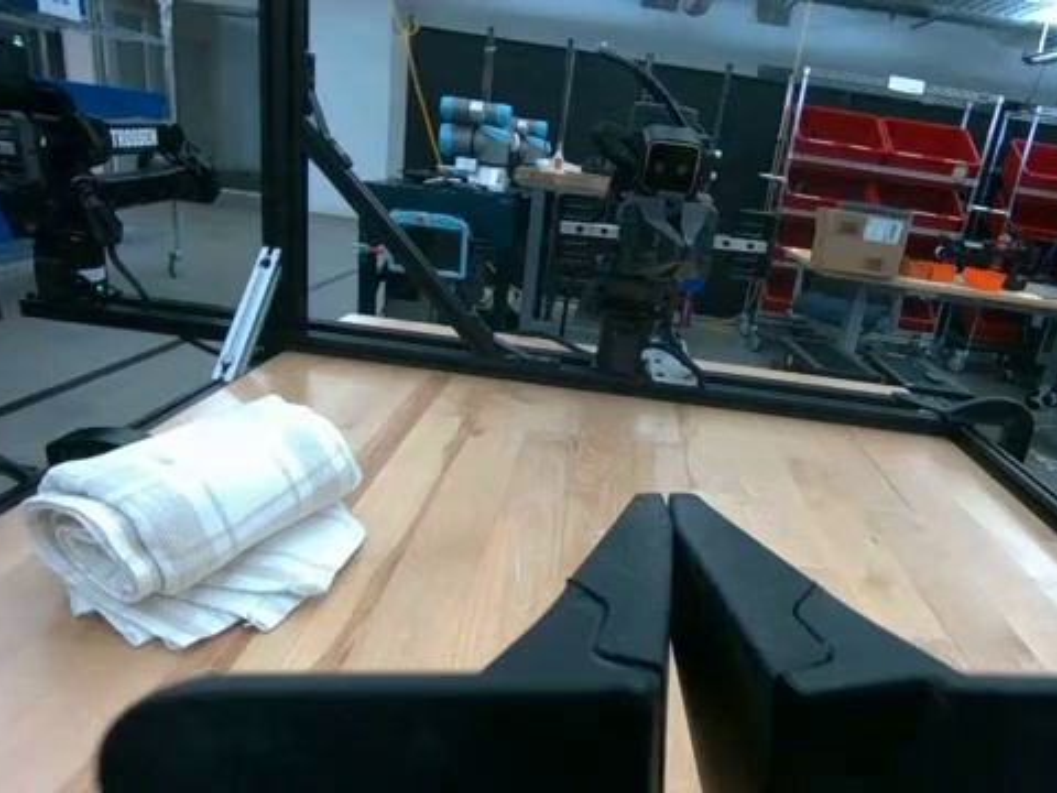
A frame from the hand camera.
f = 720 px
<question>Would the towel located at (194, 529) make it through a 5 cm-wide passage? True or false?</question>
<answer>False</answer>
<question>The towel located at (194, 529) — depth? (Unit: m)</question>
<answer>0.330 m, roughly.</answer>
